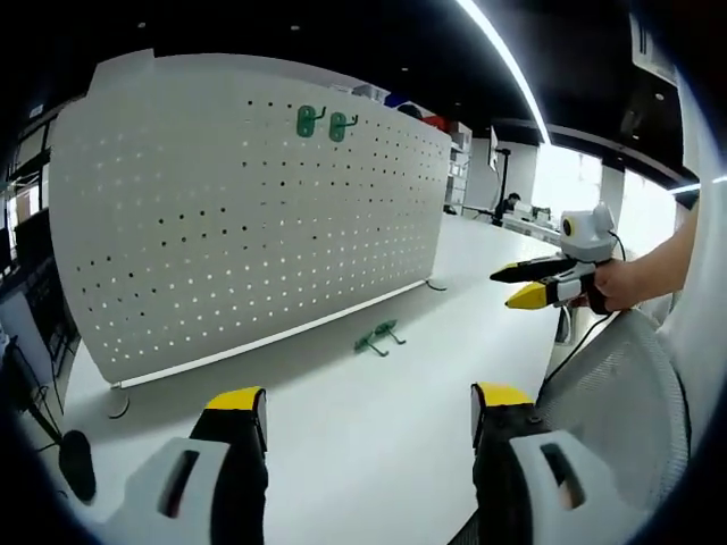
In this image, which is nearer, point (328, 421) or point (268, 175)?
point (328, 421)

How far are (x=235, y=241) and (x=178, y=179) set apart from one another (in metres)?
0.106

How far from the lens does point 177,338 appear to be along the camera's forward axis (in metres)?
0.236

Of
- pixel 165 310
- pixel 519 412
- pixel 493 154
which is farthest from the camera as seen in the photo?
pixel 493 154

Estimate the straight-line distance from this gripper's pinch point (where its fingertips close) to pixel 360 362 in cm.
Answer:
21.6

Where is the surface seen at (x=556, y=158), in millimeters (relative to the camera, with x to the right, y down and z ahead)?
(4031, -2535, 3442)

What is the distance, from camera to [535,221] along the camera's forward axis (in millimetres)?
3011

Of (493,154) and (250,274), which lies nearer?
(250,274)

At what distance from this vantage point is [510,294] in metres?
0.576

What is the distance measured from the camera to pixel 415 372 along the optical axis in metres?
0.315

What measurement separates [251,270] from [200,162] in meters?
0.152

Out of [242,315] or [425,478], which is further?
[242,315]

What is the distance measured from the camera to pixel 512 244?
1.205 meters

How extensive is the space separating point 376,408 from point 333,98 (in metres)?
0.408

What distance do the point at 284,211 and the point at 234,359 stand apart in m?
0.221

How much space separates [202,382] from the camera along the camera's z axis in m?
0.245

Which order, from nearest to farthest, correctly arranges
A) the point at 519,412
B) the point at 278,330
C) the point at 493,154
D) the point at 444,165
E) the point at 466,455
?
the point at 519,412 → the point at 466,455 → the point at 278,330 → the point at 444,165 → the point at 493,154

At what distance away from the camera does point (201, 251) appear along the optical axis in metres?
0.232

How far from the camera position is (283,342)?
35.1 centimetres

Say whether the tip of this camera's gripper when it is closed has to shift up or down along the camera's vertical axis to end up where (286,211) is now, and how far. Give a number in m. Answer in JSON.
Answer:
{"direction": "up", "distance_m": 0.136}

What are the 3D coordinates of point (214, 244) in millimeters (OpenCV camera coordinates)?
(-180, -39, 241)

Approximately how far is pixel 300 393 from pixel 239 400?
0.680 feet

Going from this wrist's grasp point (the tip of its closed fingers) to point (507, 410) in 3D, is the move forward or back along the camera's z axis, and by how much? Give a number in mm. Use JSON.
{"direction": "back", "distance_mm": 50}

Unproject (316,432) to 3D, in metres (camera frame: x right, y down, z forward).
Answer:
(-0.055, 0.168, 0.218)

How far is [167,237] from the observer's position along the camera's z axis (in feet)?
0.643

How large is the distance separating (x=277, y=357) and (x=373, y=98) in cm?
301.2

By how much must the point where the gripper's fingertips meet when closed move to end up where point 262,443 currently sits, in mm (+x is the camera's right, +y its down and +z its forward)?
(-39, 16, -52)
